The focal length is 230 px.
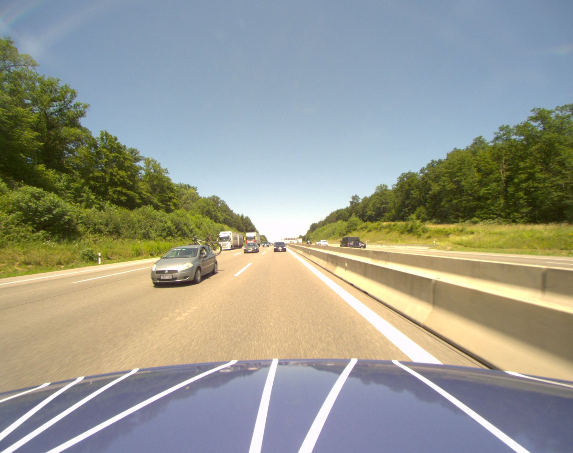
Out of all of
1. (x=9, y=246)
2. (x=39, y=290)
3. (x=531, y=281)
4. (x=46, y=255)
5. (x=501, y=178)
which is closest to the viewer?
(x=531, y=281)

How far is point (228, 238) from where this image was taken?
1982 inches

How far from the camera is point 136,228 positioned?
34.0 m

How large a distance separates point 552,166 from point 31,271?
7487 centimetres

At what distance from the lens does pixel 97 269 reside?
56.1 ft

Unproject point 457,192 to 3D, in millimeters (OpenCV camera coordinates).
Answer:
(45567, -8845, 65891)

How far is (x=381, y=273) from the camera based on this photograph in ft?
34.5

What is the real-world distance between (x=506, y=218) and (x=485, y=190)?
8924mm

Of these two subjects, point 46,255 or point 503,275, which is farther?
point 46,255

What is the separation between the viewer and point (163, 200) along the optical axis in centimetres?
7547

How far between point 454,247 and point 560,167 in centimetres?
3044

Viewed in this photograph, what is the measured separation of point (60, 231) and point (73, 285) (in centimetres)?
1773

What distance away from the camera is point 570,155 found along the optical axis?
46122 millimetres

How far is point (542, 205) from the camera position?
46440 mm

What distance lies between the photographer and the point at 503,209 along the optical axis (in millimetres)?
47872

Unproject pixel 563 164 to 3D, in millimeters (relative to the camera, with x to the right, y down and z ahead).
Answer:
(54650, -11994, 49968)

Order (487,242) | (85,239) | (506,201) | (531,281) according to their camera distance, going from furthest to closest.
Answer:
(506,201), (487,242), (85,239), (531,281)

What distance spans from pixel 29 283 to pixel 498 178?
79.8m

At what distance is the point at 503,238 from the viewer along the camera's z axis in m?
32.9

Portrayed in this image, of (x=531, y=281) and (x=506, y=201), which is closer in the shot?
(x=531, y=281)

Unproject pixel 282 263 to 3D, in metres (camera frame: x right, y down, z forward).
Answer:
(-0.34, 2.68, 16.50)

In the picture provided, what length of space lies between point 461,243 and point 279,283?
39.4 meters
